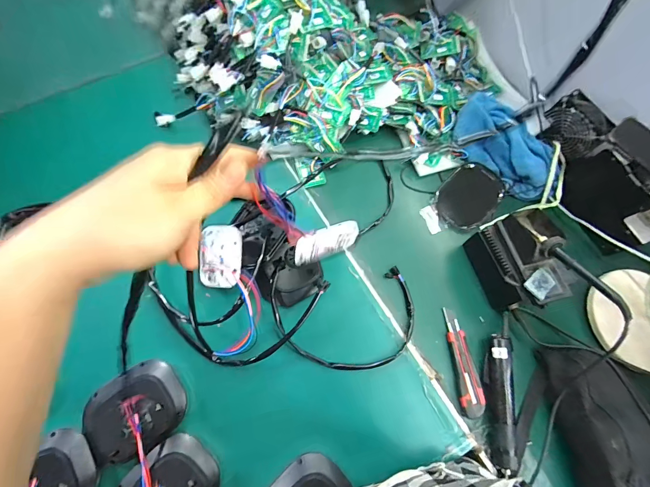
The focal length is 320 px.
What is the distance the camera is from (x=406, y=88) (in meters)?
0.710

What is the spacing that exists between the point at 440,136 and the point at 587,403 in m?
0.538

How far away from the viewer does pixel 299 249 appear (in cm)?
52.0

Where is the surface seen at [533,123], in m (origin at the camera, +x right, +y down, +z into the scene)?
(0.449, -0.259, 0.697)

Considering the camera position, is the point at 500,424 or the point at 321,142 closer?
the point at 500,424

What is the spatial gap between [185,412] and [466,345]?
0.480 meters

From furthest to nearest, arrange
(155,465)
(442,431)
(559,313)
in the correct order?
(559,313) > (442,431) > (155,465)

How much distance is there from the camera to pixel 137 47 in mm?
808

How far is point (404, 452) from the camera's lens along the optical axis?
1.734 feet

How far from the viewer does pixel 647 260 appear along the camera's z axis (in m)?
0.559

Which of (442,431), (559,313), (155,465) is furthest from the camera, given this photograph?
(559,313)

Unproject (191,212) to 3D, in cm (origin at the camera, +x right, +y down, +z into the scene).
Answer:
(-8.1, -1.9, 19.5)

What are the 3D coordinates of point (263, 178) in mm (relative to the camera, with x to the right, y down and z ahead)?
(-126, -134, 663)

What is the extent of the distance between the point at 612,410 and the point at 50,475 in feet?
2.681

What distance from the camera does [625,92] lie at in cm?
78.6

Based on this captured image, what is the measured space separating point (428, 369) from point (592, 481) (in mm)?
274

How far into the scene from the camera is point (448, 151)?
69.3cm

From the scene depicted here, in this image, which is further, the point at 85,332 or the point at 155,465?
the point at 85,332

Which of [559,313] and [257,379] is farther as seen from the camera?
[559,313]

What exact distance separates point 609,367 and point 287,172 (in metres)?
0.663

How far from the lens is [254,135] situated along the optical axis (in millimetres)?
645

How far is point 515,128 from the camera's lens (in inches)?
24.86

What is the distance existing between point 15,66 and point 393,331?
36.43 inches
